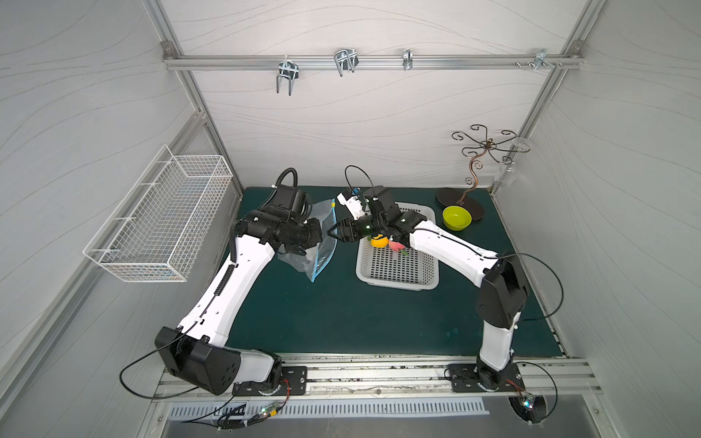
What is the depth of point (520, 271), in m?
0.509
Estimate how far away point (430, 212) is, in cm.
102.9
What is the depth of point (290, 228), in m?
0.534
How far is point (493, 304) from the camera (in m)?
0.489
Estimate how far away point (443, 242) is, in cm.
56.2
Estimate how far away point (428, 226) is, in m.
0.605
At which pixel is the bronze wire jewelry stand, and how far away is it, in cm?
(447, 198), 118.3 cm
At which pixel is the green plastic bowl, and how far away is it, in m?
(456, 218), 1.118 m
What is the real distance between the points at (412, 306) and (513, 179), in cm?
60.2
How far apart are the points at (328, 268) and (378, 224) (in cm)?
20.9
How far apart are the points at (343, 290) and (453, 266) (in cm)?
47.4
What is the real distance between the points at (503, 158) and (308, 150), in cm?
71.6
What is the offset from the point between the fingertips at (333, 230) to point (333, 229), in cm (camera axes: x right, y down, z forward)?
0.4, -0.7, -4.7
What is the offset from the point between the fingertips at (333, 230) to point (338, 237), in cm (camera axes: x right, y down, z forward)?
1.9, 1.5, -5.3
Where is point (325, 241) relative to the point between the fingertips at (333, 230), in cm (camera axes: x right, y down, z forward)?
-3.0, 3.8, 4.9
